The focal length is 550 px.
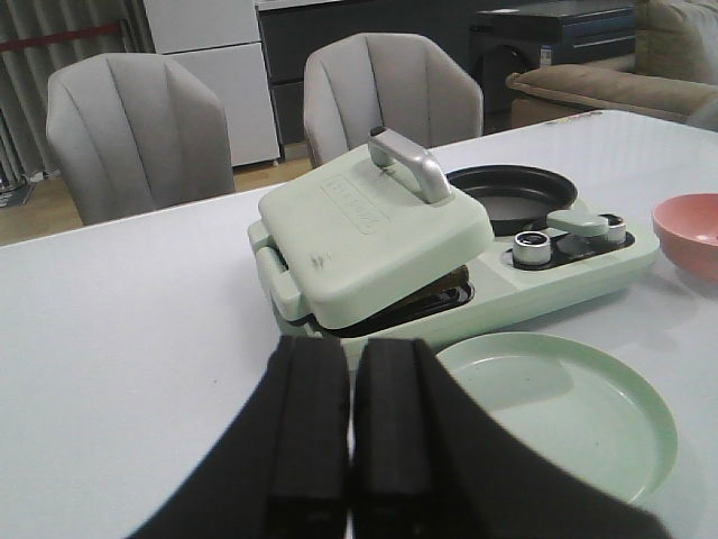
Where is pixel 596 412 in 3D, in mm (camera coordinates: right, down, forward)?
(176, 125, 414)

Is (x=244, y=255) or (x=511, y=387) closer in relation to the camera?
(x=511, y=387)

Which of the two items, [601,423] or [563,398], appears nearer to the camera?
[601,423]

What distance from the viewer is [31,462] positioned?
43.3cm

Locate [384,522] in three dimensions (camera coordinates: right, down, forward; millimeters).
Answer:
(3, 39, 78)

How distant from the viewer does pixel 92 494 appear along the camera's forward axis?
0.400 m

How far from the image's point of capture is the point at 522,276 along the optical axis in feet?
1.610

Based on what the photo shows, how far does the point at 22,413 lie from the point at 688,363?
0.570 metres

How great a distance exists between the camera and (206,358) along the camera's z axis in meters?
0.531

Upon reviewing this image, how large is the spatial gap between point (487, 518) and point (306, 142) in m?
1.317

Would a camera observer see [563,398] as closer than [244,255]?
Yes

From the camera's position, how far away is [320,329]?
452 mm

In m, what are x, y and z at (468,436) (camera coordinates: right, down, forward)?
(0.015, 0.027, 0.079)

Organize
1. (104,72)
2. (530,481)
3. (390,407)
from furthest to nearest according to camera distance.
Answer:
1. (104,72)
2. (390,407)
3. (530,481)

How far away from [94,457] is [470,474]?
1.464 feet

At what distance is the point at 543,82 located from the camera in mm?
1822

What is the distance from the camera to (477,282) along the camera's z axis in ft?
1.614

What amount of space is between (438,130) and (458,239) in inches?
42.65

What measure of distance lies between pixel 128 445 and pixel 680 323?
1.603 ft

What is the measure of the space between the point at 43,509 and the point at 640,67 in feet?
6.485

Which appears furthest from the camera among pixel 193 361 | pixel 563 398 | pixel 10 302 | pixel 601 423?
pixel 10 302

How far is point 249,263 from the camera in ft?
2.297

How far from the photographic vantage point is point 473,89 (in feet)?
4.602
